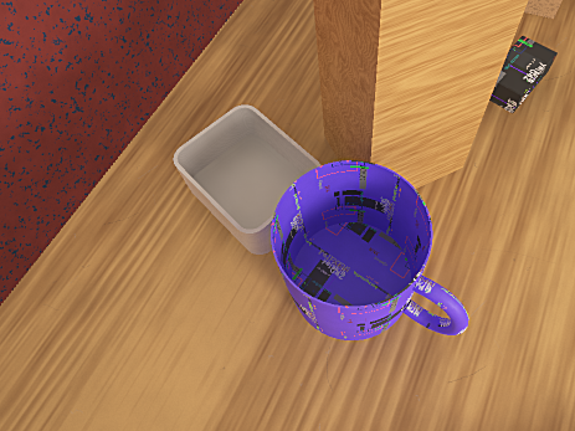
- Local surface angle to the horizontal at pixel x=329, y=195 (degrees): 89
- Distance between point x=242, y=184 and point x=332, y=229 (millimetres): 83
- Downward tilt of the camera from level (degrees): 63
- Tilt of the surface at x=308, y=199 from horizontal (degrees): 89
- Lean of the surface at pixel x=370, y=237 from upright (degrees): 90
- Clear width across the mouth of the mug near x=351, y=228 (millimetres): 88
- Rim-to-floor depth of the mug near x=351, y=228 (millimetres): 81
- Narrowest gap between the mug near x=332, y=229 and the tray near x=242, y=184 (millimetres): 14
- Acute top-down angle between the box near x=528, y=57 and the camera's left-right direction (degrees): 47
